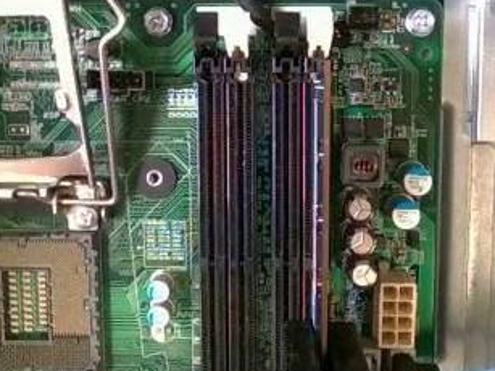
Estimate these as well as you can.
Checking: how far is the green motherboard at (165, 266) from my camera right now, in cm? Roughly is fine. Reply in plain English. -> The green motherboard at (165, 266) has a depth from the camera of 18 centimetres.
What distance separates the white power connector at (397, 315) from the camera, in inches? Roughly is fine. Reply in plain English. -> The white power connector at (397, 315) is at a depth of 7 inches.
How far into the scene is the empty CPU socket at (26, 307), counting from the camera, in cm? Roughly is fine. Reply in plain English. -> From where the picture was taken, the empty CPU socket at (26, 307) is about 18 centimetres away.
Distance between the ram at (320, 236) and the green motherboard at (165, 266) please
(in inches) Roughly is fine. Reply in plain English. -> Going straight from the ram at (320, 236) to the green motherboard at (165, 266) covers 2 inches.
